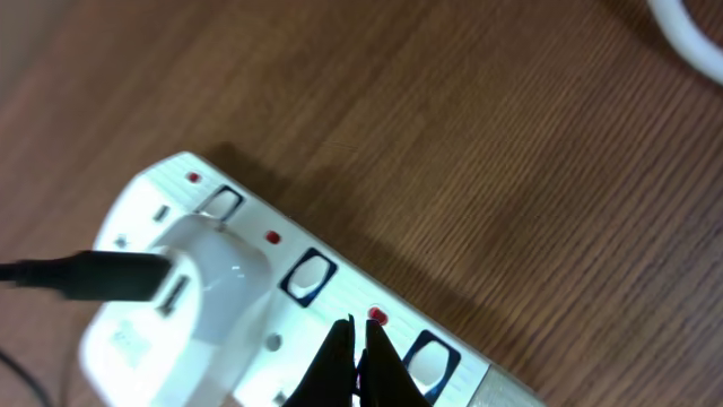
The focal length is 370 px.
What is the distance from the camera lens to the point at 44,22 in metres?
0.272

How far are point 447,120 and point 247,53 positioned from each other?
4.91 inches

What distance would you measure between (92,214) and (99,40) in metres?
0.130

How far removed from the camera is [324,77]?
0.629ft

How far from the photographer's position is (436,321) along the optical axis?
5.79 inches

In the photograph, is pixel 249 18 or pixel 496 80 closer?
pixel 496 80

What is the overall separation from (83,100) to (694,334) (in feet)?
1.132

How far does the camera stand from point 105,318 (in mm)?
124

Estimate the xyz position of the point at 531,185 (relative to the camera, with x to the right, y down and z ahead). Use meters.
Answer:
(0.070, -0.007, 0.148)

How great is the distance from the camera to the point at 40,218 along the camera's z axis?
0.761 feet

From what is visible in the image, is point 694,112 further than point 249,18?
No

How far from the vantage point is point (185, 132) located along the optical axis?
212 millimetres

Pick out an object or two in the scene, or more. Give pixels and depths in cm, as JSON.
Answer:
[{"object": "socket strip", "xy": [284, 322], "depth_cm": 13.8}, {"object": "black connector", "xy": [103, 275], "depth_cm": 10.0}, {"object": "white plug adapter", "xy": [186, 296], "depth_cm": 11.6}]

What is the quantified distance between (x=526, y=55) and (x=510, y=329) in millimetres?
117

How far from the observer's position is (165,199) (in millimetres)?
172

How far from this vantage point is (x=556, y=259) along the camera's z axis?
0.139 m

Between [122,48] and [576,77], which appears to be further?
[122,48]

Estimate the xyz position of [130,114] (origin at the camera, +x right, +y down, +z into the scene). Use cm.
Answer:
(-14.4, -5.6, 23.0)
